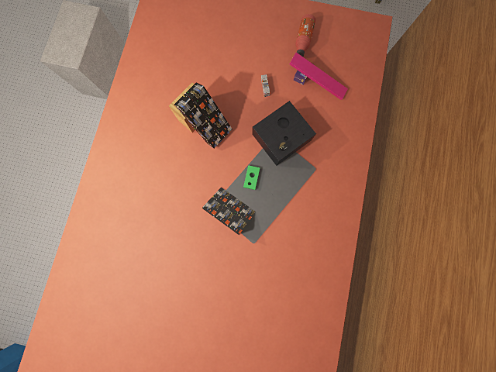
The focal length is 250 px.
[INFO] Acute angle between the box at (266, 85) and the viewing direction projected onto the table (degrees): 8
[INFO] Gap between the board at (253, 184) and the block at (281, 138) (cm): 5.6
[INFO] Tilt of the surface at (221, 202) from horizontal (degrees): 33
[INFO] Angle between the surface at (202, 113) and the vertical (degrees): 30
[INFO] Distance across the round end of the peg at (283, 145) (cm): 2.4
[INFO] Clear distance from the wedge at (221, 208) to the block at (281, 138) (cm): 18.2
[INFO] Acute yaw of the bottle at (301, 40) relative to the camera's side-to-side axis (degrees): 76
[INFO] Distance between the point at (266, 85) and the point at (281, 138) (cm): 23.6
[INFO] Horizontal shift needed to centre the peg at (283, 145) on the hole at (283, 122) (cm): 9.0
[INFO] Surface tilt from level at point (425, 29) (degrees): 90
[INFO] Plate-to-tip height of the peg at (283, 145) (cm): 2.2
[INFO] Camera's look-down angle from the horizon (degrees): 82
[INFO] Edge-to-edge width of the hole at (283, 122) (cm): 4.1
